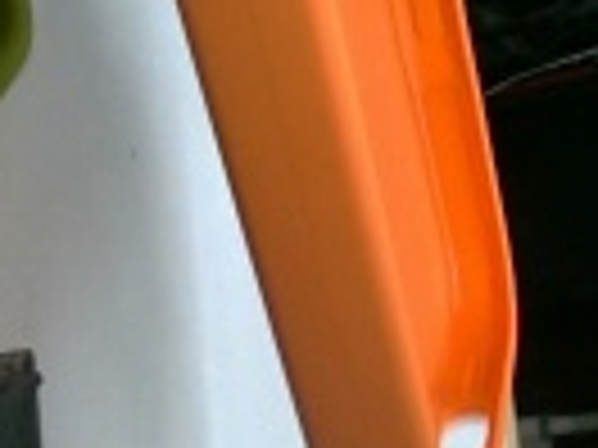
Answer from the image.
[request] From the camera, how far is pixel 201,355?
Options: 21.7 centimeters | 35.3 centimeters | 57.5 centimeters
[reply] 21.7 centimeters
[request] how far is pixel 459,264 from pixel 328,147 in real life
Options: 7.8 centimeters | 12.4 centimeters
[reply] 7.8 centimeters
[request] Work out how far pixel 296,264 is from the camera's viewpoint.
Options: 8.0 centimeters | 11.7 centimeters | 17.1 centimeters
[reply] 8.0 centimeters
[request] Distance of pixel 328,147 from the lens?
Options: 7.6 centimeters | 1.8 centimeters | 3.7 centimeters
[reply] 7.6 centimeters
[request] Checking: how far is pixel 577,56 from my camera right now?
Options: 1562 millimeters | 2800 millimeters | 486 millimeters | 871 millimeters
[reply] 1562 millimeters
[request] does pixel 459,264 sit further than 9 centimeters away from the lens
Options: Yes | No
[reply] Yes
